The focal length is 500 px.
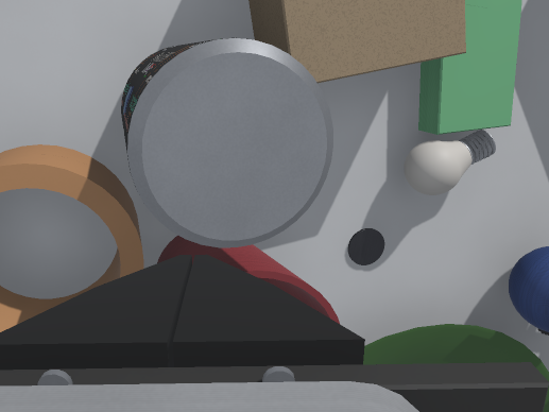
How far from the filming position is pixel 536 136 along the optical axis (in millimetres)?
336

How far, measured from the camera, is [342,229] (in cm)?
31.3

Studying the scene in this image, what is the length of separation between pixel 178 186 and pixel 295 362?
0.080m

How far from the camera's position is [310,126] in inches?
6.15

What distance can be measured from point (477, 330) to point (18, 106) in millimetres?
306

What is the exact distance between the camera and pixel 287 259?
307 millimetres

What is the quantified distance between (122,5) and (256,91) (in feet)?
0.431

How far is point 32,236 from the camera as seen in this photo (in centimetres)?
25.6

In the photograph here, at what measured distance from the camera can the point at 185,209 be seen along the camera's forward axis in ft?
0.496

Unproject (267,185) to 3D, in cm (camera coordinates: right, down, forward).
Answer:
(-0.2, -0.7, 15.7)

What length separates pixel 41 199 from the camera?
0.252 m

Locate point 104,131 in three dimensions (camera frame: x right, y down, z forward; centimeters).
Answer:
(-8.8, -3.9, 25.3)

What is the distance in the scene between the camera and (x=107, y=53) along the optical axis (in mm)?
243
